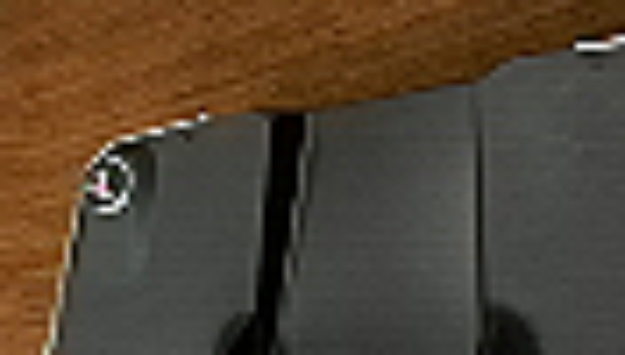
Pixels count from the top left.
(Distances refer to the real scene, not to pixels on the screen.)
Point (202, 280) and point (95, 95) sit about 50.9 cm from each other.
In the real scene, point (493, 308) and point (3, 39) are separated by 95.6 cm, point to point.
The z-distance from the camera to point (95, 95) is 98.3 cm.
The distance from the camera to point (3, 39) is 109.7 cm.
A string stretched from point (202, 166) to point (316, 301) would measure 16.7 cm.
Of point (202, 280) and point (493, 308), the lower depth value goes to point (493, 308).
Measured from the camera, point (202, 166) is 60.9 cm away.
